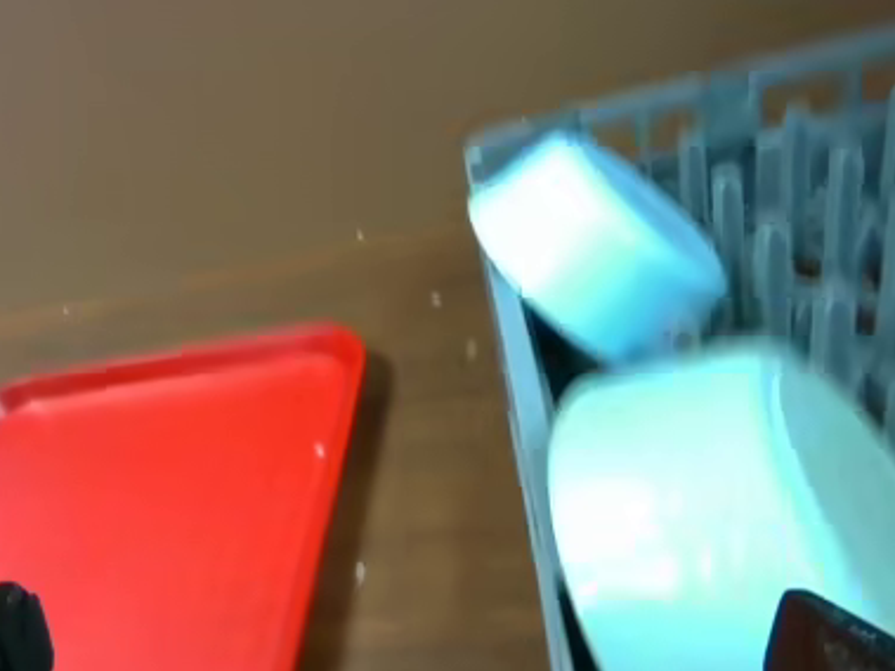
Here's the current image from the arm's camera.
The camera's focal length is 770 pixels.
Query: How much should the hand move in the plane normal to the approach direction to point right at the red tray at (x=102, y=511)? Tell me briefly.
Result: Shift 16.5cm to the left and 18.6cm down.
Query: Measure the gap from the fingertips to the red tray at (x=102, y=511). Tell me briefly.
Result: It's 36.7cm.
